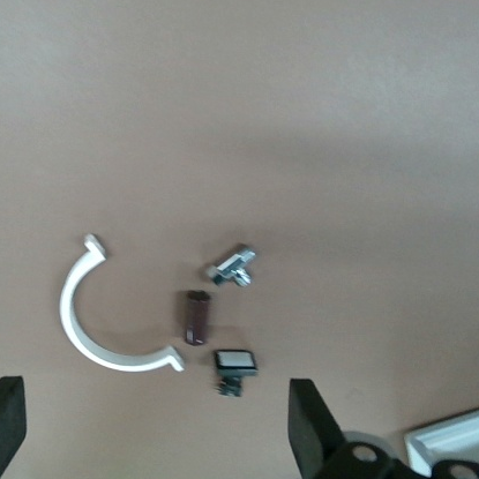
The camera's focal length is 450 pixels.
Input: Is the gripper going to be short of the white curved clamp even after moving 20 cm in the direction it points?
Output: yes
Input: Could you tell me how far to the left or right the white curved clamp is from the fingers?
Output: left 6.0 cm
